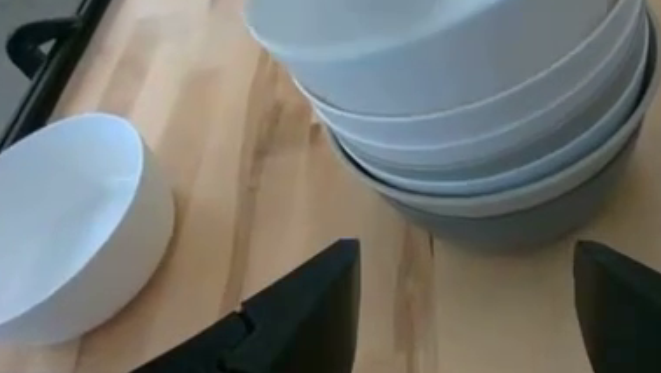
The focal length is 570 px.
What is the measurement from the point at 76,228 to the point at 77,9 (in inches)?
12.67

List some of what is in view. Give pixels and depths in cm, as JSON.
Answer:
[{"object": "lone white bowl", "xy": [35, 239], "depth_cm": 44.6}]

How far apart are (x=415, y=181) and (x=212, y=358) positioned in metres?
0.188

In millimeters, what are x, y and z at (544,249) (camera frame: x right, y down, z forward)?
(116, 34, 294)

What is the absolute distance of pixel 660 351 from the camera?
7.0cm

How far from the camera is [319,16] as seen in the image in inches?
10.65

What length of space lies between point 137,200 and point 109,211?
98 mm

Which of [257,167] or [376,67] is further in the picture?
[257,167]

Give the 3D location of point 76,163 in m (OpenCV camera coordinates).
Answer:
(-0.183, -0.017, 0.444)

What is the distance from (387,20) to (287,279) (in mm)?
231

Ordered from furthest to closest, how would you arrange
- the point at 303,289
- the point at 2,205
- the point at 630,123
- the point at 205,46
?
the point at 205,46 → the point at 2,205 → the point at 630,123 → the point at 303,289

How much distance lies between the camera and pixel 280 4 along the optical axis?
25.9 centimetres

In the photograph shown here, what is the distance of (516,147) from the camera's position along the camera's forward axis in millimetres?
213

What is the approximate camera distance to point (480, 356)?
0.912 ft

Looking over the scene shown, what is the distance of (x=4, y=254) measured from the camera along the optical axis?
0.430 m

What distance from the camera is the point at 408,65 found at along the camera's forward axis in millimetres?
187

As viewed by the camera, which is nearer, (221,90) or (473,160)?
(473,160)

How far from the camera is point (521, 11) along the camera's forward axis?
0.171 m
